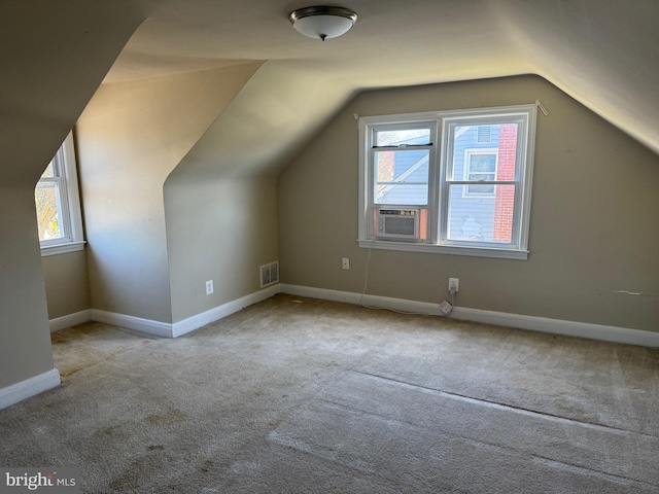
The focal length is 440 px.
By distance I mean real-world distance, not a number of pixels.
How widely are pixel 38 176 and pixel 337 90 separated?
2313 millimetres

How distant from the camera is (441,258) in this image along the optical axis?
402 centimetres

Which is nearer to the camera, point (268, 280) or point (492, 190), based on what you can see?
point (492, 190)

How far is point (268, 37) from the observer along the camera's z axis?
2375mm

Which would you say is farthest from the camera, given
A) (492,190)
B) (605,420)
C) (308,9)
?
(492,190)

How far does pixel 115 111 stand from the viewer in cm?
357

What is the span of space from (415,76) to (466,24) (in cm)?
130

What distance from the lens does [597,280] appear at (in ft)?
11.3

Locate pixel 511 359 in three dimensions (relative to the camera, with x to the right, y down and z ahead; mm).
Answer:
(1282, 796, 3135)

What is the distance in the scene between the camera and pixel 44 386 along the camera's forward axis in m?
2.74

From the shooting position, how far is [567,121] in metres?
3.39

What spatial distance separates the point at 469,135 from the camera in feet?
12.4

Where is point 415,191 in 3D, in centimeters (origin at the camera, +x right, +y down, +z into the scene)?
(79, -51, 409)

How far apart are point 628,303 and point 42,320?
409 cm

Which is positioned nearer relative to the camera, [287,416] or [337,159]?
[287,416]

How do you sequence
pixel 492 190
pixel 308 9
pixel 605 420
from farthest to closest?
pixel 492 190 → pixel 605 420 → pixel 308 9

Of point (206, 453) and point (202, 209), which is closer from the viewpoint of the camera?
point (206, 453)

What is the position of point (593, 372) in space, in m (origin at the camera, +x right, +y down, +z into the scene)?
(1.74, 0.82, 2.92)

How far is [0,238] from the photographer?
250cm

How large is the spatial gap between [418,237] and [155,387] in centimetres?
252

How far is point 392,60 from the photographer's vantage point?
294 centimetres

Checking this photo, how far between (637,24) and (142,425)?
2.61 metres

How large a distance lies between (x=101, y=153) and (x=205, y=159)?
0.96 meters
